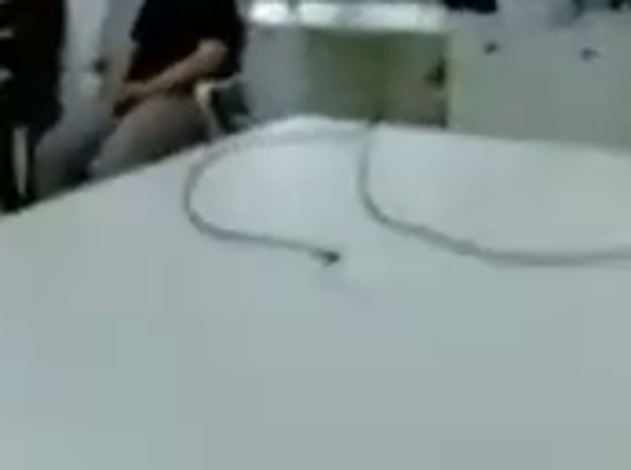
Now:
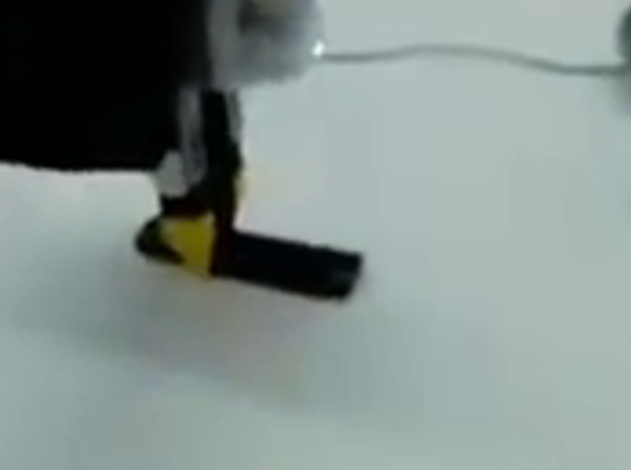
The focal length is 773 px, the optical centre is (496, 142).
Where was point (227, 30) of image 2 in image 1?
moved
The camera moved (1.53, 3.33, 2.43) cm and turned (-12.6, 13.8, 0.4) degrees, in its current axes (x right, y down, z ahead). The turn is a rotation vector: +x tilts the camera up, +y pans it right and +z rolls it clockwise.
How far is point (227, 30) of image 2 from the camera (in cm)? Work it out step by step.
Same point in image 1: it moved, so can't triangulate
Depth ≈ 36.1 cm
